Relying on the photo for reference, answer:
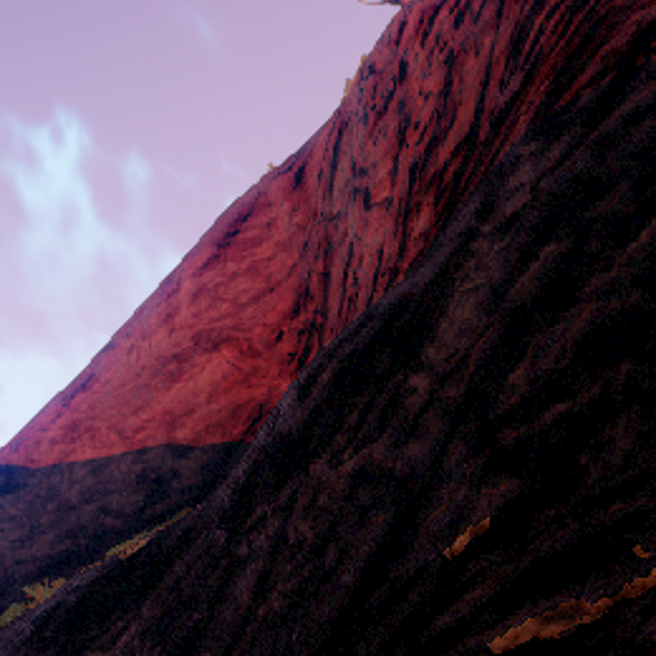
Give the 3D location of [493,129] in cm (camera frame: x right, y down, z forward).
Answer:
(159, -178, 810)

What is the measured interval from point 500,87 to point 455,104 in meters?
1.23

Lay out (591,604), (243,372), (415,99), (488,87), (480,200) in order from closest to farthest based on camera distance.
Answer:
(591,604)
(480,200)
(488,87)
(415,99)
(243,372)

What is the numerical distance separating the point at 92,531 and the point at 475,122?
8.82m

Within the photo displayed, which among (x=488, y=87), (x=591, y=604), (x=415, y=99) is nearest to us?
(x=591, y=604)

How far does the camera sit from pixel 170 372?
48.9 ft

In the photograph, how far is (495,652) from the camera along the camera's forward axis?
2561mm

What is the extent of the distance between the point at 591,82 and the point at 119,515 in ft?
33.4

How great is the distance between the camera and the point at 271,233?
50.8 feet

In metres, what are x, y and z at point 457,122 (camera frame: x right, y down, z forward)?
(1.52, -2.23, 9.85)

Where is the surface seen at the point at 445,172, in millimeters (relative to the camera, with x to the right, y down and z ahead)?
(1346, -1639, 9520)

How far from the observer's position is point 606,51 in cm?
604

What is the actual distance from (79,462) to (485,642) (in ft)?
44.1

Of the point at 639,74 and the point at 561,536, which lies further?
the point at 639,74

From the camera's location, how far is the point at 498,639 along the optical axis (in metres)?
2.64

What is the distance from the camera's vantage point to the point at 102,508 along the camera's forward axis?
1371 centimetres

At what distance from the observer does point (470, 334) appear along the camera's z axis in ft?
16.5

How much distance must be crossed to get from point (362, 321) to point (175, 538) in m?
3.46

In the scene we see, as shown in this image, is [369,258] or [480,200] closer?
[480,200]

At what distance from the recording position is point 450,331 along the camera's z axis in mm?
5293

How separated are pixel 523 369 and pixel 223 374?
10051mm

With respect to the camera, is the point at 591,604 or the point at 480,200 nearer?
the point at 591,604

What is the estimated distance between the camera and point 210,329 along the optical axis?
48.6 ft
